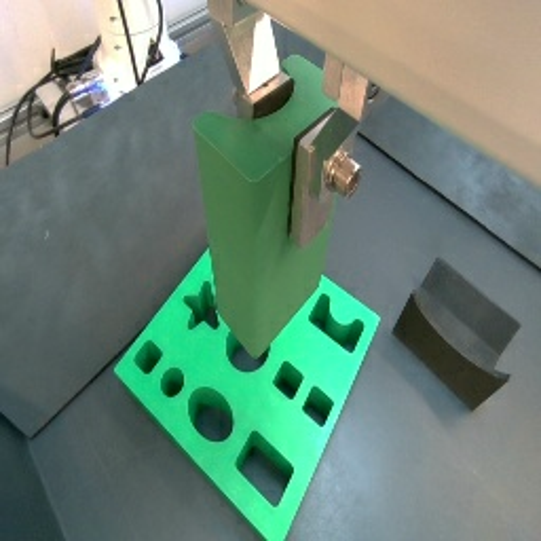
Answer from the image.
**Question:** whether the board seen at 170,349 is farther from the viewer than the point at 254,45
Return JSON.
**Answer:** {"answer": true}

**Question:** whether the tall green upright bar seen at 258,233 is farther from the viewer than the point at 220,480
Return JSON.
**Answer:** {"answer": false}

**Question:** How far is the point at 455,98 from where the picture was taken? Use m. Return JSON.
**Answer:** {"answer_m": 0.059}

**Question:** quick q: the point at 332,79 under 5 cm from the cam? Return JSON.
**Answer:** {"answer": false}

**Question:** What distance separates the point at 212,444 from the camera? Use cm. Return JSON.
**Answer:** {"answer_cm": 34.5}

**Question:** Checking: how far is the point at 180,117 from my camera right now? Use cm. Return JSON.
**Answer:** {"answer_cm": 43.6}

